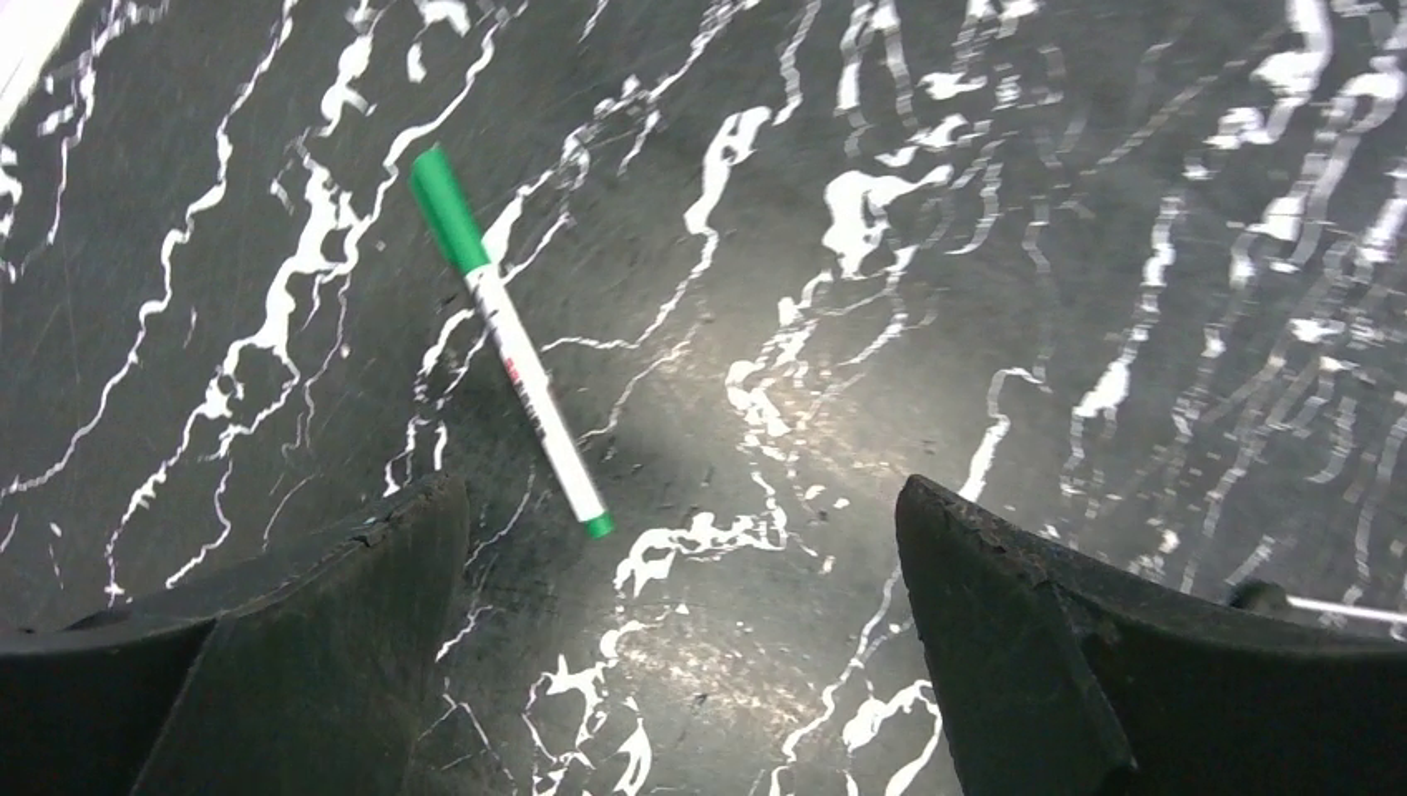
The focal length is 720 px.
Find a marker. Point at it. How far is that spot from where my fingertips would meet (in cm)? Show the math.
Where the fingertips would meet: pixel (678, 490), depth ≈ 14.9 cm
Marker: pixel (432, 174), depth ≈ 23.5 cm
Ahead = object depth - fingertip depth = 23.5 - 14.9 = 8.6 cm
Right of the fingertips ≈ -8.2 cm
Down from the fingertips ≈ -9.3 cm
Straight-line distance = sqrt(ahead^2 + right^2 + down^2) = sqrt(8.6^2 + (-8.2)^2 + (-9.3)^2) = 15.1 cm
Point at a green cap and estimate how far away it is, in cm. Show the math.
Location: (457, 232)
Opposite edges: (421, 154), (472, 269)
Size in the image = sqrt((472 - 421)^2 + (269 - 154)^2) = 126 px
Actual size ≈ 4.0 cm
Distance = focal length * actual size / size in the image = 720 * 4.0 / 126 = 22.9 cm
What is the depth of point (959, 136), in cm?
27.3
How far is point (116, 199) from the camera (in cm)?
22.9
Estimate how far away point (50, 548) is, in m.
0.229
